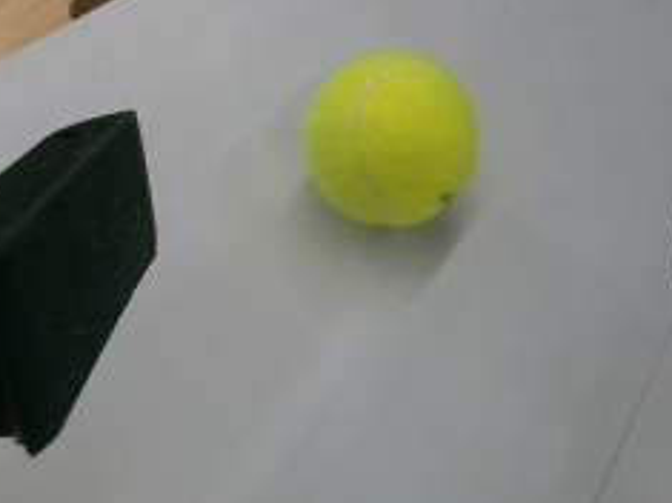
Width-wise, the tennis ball at (393, 124) comes in at 0.06 m.
Along the camera's viewing axis, the tennis ball at (393, 124) is 0.21 m out.
